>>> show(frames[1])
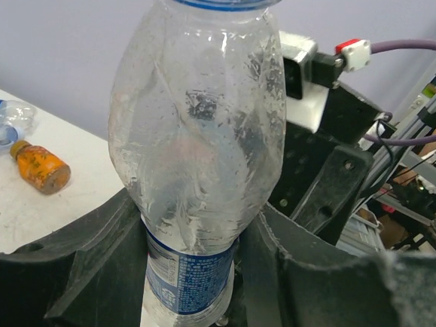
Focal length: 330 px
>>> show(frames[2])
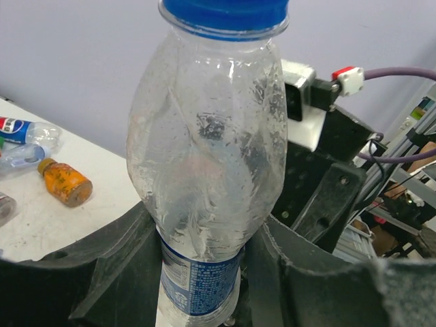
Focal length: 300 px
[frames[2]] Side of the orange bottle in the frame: left.
